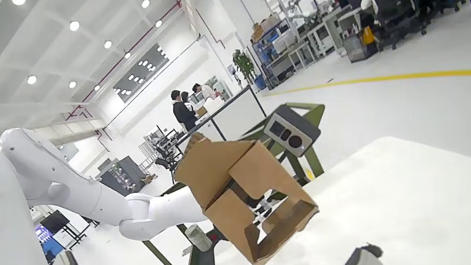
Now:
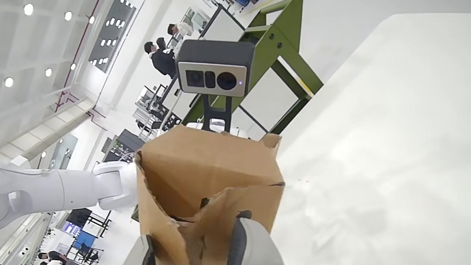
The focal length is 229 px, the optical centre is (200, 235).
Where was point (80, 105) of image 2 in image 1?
[92, 122]
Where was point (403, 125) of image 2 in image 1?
[382, 215]
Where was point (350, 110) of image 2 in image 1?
[343, 195]
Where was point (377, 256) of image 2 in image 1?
out of view
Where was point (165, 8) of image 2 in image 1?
[194, 69]
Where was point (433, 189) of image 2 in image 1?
[399, 261]
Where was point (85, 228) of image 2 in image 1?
[56, 236]
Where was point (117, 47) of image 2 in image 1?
[142, 85]
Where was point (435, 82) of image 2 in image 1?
[408, 191]
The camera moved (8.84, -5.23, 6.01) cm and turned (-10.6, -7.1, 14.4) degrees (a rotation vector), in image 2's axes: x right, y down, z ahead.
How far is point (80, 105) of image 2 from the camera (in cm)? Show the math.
Match in image 1: (92, 122)
Lens distortion: small
Without the rotation = (92, 122) rotated by (10.6, 7.1, -14.4) degrees = (85, 103)
Parallax in x = 85 - 80 = 5 px, too small to triangulate
Estimated depth: about 566.8 cm
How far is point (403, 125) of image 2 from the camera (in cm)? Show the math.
Match in image 1: (382, 215)
Lens distortion: too large to triangulate
Estimated depth: about 30.5 cm
